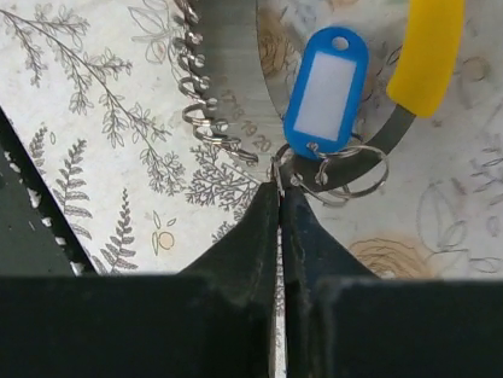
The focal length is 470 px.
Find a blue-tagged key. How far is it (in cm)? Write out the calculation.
Pixel: (325, 94)
Edge pixels: (294, 84), (360, 102)
Apparent size = √((360 - 294)² + (102 - 84)²) = 68 px
Physical size ≈ 2.2 cm
Depth = focal length × physical size / apparent size = 470 × 2.2 / 68 = 15.2 cm
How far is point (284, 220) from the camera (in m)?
0.115
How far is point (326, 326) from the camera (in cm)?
3.5
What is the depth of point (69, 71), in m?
0.200
